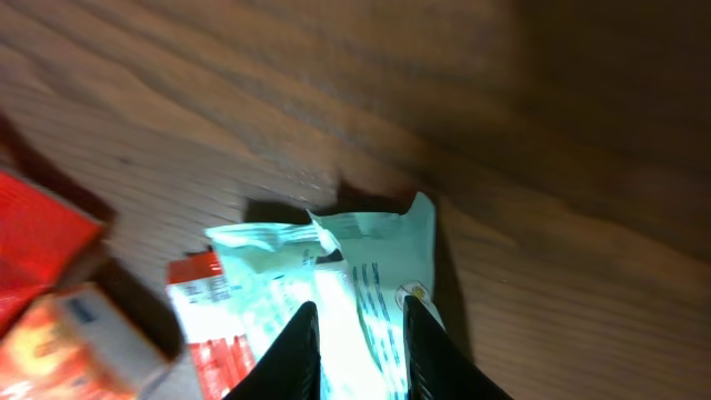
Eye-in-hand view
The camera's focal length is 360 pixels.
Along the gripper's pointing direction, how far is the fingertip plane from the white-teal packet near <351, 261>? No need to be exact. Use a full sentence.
For the fingertips to be even with the white-teal packet near <351, 261>, the arm must advance 3 cm.
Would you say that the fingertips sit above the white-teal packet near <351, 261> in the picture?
No.
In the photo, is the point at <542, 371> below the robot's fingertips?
Yes.
